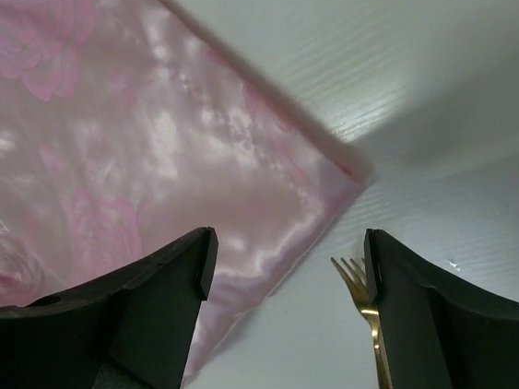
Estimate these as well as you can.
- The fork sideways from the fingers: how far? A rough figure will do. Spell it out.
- three centimetres to the right
